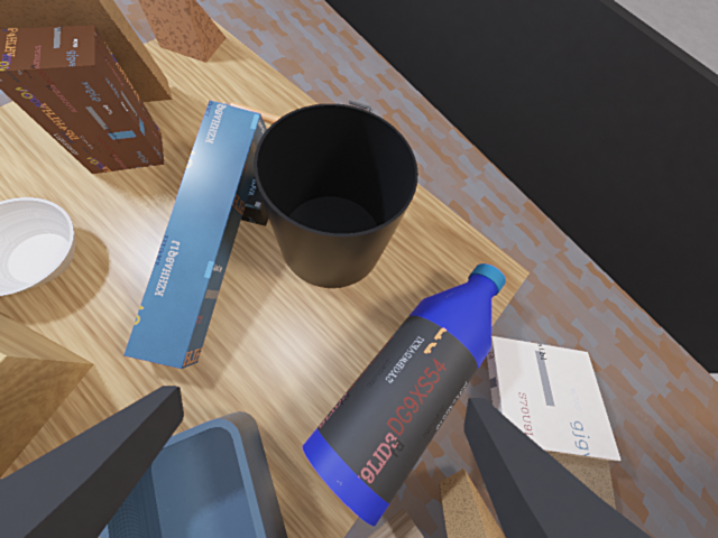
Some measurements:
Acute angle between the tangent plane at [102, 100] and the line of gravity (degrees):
0 deg
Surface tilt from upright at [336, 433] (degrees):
43 deg
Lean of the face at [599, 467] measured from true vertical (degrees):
90 deg
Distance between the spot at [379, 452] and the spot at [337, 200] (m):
0.24 m
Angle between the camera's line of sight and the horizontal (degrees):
68 deg
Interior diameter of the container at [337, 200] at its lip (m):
0.11 m
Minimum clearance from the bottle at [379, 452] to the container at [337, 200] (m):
0.05 m
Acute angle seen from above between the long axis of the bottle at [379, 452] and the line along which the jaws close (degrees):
51 deg
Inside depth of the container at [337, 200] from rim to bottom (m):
0.11 m
